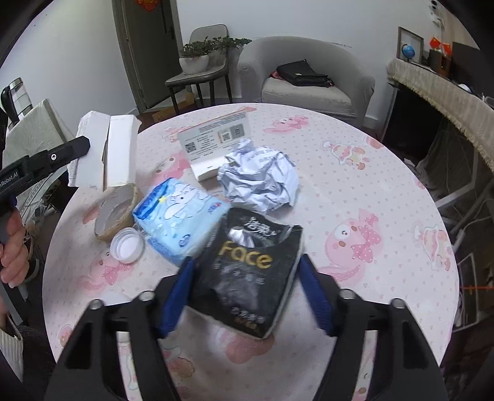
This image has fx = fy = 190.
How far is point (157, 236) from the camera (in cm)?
12.9
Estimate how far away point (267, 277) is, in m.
0.096
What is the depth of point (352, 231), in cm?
13.6
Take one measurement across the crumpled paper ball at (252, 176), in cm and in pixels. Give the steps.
True span: about 6.4 cm
Opposite edges: (222, 165), (297, 193)
Span in the image = sqrt((297 - 222)^2 + (193 - 165)^2) = 80 px
